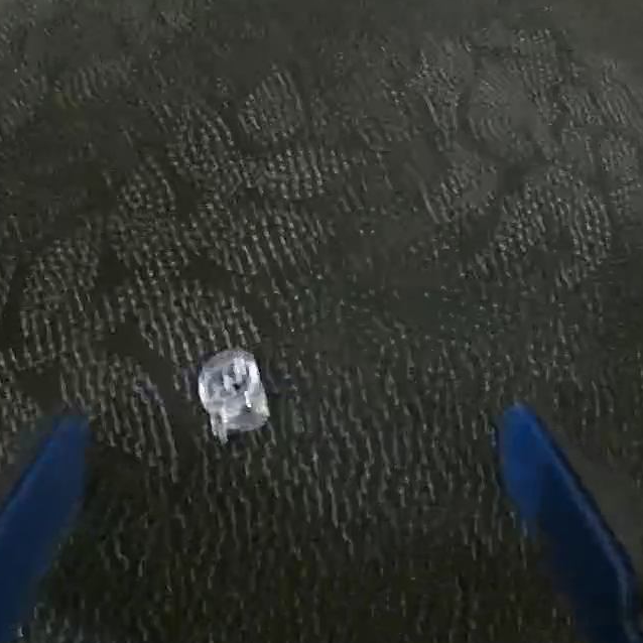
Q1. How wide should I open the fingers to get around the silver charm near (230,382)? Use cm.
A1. 1.3

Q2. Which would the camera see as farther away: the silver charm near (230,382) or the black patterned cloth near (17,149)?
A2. black patterned cloth

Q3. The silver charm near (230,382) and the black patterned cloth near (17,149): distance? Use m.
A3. 0.090

